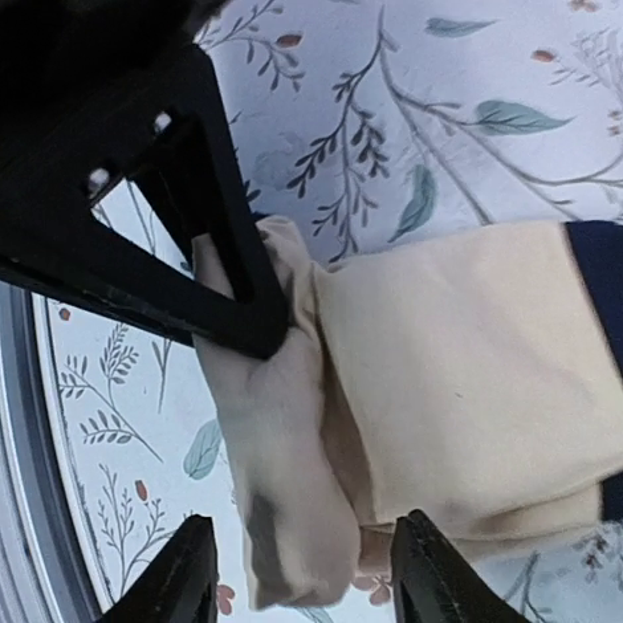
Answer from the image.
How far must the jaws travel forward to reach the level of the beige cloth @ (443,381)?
It's 2.8 centimetres.
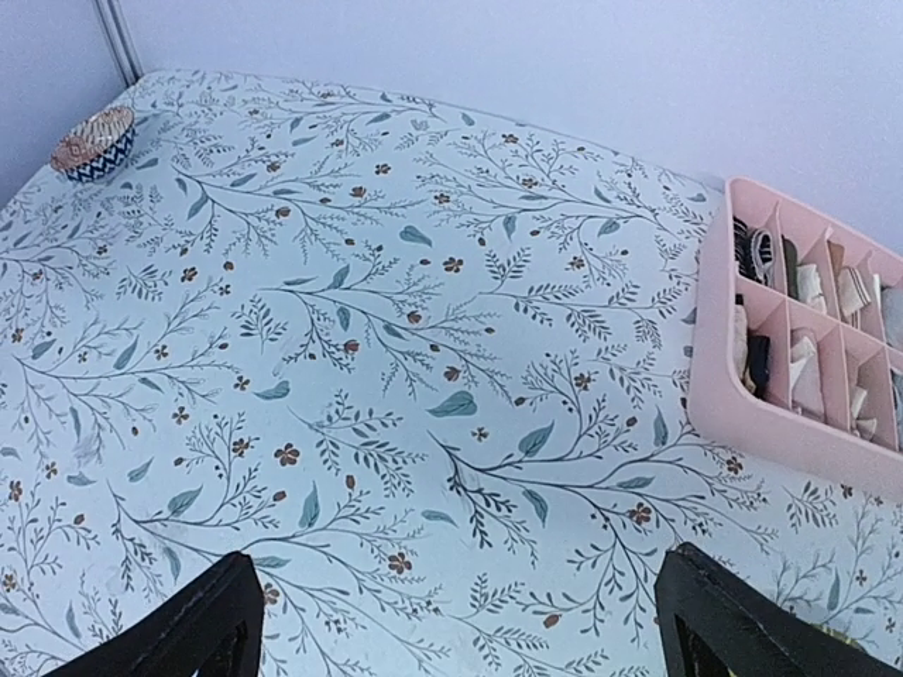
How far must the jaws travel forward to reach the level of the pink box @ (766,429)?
It's 15.2 centimetres.
